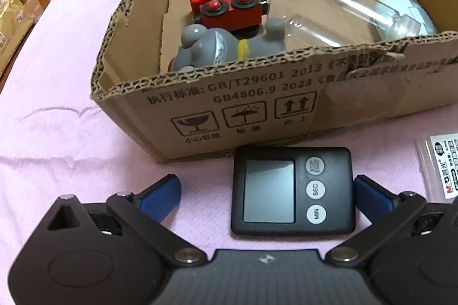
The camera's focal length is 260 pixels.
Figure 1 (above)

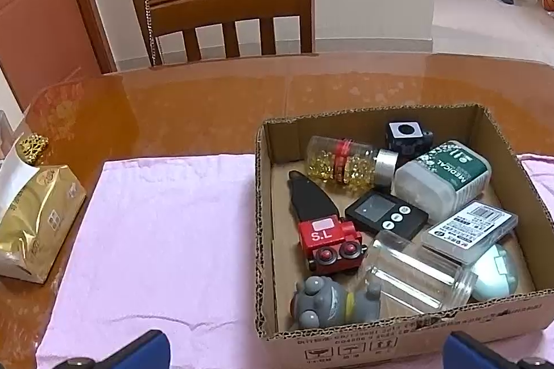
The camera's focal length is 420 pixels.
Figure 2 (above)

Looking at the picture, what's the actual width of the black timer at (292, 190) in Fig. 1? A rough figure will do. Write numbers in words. Six centimetres
